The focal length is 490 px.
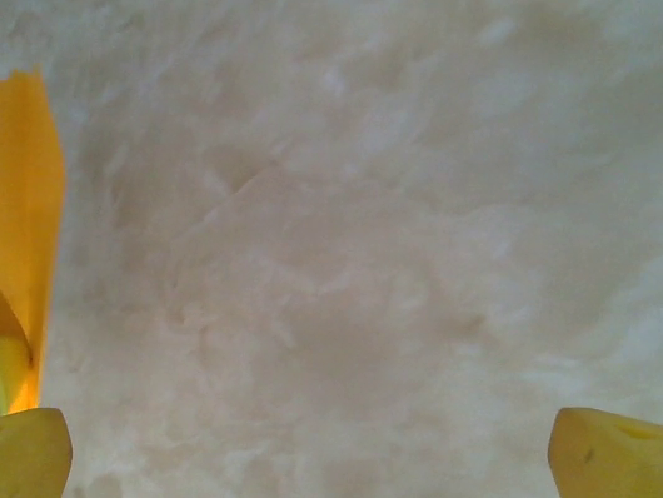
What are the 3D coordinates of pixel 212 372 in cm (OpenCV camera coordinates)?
(-6.1, 6.2, 24.7)

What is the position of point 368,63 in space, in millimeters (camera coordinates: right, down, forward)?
(18, -93, 248)

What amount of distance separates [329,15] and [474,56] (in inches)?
3.44

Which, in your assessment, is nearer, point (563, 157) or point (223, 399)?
point (563, 157)

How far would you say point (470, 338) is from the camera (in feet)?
0.646

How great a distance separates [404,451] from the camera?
19.8 cm

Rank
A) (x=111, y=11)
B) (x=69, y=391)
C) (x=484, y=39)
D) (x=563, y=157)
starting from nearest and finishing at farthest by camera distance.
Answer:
1. (x=563, y=157)
2. (x=484, y=39)
3. (x=69, y=391)
4. (x=111, y=11)

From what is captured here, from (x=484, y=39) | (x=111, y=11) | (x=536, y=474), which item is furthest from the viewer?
(x=111, y=11)

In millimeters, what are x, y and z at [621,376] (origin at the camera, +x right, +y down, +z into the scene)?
(100, 44, 173)

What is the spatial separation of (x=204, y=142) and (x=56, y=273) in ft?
0.456

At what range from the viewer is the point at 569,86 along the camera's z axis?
203mm

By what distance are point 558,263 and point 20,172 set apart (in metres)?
0.230

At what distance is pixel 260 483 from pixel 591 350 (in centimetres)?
14.9

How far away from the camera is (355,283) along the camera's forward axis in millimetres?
224

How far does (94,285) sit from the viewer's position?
0.300m

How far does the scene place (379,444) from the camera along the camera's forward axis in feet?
0.666

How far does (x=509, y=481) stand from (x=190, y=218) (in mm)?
202

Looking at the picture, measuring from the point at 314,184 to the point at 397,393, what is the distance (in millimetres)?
106

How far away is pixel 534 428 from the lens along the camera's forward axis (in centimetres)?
18.0

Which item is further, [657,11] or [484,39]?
[484,39]

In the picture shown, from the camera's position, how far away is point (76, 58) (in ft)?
1.202

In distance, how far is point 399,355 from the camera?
0.208m
